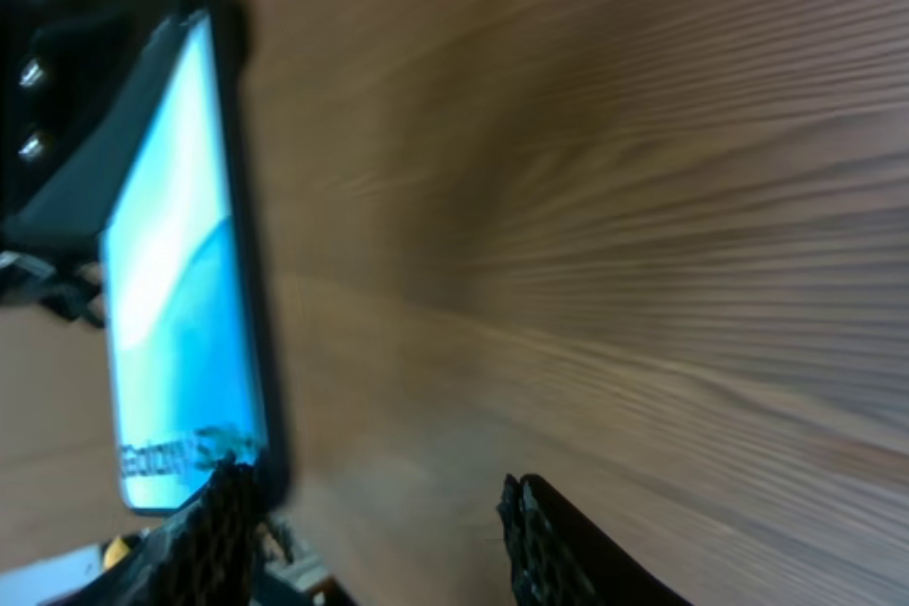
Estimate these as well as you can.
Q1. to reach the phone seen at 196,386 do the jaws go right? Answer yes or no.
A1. No

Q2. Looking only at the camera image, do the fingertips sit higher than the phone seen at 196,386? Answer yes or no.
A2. No

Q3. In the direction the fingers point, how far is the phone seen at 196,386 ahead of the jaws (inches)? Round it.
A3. About 1 in

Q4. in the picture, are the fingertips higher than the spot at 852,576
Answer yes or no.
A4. Yes

